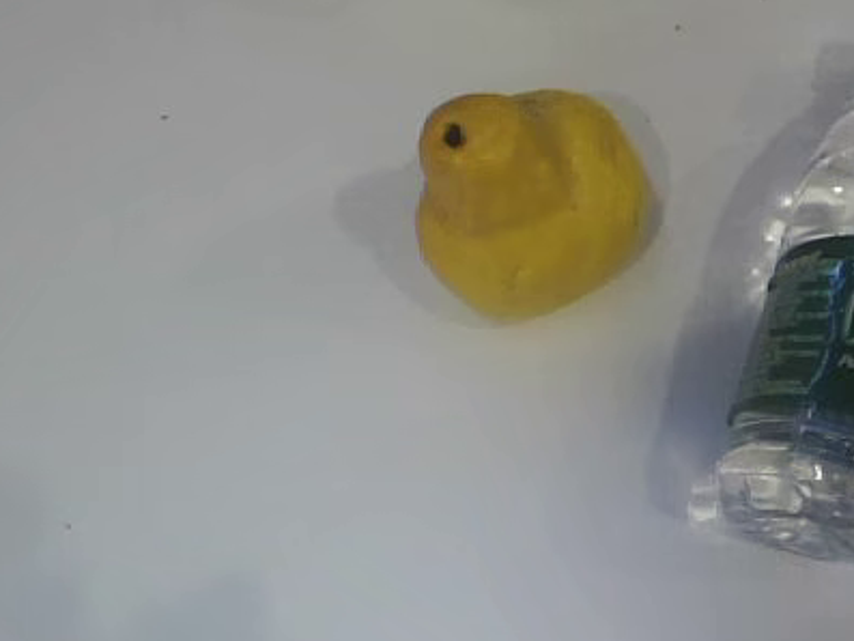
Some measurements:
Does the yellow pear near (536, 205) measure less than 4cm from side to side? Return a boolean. False
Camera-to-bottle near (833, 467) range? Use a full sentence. The range from the camera to the bottle near (833, 467) is 28.9cm.
